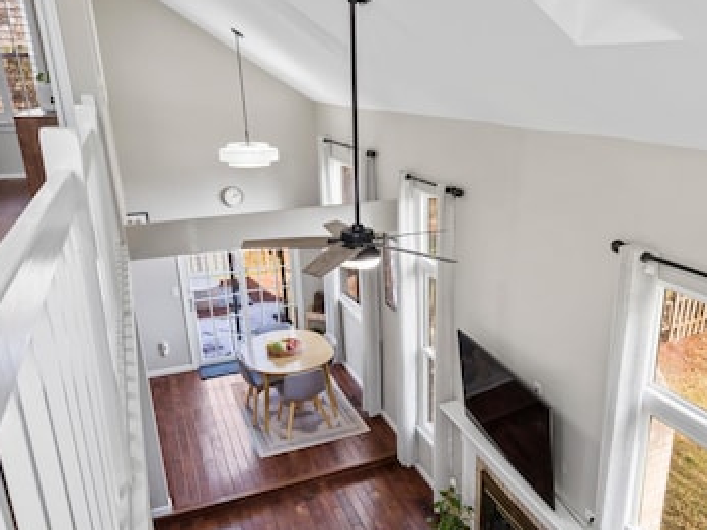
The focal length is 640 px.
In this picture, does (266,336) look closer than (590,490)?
No

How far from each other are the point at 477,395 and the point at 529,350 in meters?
0.75

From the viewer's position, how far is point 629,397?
311 cm

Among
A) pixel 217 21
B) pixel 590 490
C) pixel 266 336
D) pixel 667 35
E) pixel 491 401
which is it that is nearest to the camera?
pixel 667 35

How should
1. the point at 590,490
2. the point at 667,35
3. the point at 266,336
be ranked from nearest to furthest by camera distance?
the point at 667,35
the point at 590,490
the point at 266,336

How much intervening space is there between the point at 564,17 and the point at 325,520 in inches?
199

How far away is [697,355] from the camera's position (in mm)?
2867

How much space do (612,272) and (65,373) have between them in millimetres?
2895

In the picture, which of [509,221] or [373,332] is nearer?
[509,221]

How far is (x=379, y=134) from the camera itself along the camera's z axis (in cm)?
616

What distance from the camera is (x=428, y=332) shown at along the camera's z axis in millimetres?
6046

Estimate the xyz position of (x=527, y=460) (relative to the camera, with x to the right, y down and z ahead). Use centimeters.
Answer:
(115, 129, 401)

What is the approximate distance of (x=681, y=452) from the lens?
3.06 m

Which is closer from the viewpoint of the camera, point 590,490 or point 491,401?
point 590,490

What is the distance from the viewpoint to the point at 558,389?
12.6ft

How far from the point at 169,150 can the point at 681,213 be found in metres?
6.60

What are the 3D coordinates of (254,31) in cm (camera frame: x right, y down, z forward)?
(-85, -212, 627)

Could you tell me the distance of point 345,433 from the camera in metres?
7.39

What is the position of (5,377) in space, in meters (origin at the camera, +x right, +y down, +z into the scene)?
(-0.27, 0.09, 0.56)

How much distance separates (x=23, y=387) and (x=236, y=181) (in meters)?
7.94

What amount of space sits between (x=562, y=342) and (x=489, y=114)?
1.54m

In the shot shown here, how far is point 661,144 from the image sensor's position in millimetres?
2813

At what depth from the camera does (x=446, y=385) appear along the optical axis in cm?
547
